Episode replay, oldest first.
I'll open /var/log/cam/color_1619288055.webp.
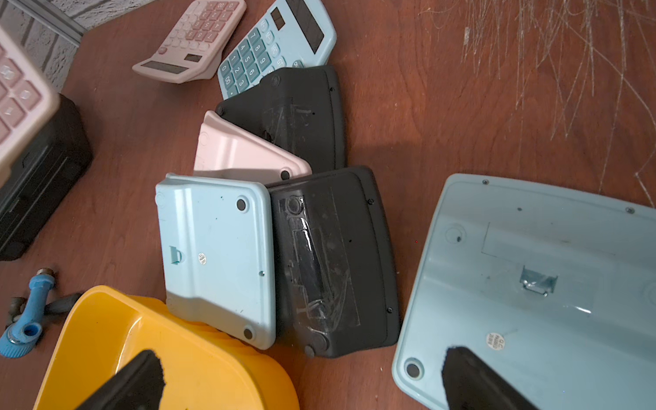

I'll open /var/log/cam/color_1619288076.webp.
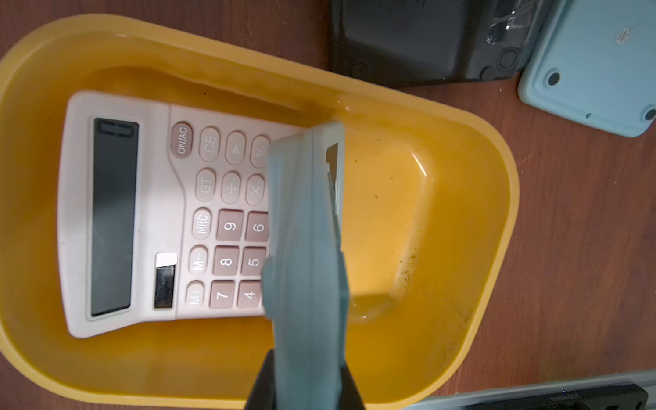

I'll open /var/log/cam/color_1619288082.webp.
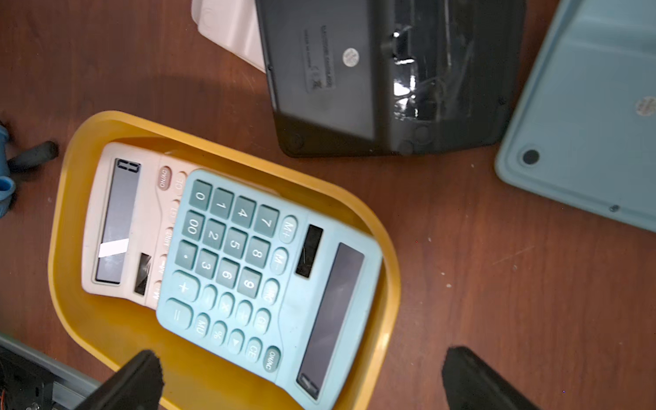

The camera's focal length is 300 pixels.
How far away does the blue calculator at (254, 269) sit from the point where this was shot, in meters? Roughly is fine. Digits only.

0.19

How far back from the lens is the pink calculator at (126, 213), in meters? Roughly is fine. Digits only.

0.22

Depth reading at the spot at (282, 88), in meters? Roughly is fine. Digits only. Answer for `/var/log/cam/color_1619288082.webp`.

0.18

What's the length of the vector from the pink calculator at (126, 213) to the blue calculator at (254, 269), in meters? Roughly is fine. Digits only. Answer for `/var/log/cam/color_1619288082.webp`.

0.11

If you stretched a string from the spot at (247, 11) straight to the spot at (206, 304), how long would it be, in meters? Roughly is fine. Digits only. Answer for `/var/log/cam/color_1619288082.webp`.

0.19

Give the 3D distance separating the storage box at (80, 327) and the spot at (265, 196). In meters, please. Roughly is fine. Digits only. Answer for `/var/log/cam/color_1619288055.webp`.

0.23

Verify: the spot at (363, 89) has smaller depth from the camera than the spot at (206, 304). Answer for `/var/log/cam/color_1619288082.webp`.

Yes

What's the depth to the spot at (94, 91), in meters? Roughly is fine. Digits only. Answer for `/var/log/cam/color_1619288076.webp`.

0.13

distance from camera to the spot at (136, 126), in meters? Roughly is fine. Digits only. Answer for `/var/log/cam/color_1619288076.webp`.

0.14

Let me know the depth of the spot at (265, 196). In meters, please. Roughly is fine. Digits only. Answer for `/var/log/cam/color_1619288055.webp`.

0.20

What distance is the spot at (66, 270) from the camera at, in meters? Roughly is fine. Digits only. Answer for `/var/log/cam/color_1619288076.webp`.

0.14

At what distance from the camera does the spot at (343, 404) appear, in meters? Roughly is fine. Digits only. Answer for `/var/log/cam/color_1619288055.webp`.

0.22

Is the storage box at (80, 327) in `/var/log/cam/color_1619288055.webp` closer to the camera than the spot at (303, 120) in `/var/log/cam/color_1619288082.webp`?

No

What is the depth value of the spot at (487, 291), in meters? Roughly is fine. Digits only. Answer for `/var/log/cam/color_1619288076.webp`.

0.18

